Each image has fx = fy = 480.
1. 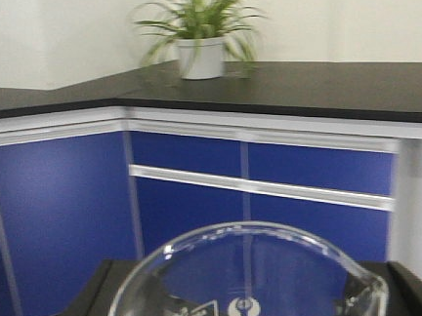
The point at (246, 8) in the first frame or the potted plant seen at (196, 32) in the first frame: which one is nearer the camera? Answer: The potted plant seen at (196, 32) in the first frame
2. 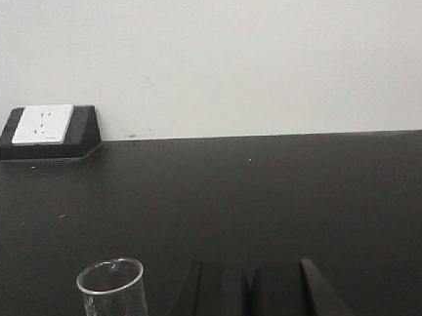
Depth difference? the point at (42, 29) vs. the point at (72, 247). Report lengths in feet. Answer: Around 1.0 ft
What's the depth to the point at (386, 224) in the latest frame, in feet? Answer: Around 1.7 ft
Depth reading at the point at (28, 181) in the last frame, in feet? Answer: Around 2.4 ft
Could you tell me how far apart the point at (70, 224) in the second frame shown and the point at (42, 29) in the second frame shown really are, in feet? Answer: Around 1.3 ft
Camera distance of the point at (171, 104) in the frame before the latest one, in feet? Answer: Around 4.4 ft
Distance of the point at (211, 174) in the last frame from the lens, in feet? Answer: Around 2.3 ft
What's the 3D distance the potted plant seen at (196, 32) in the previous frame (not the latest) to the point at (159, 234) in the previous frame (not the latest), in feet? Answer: Around 2.1 ft
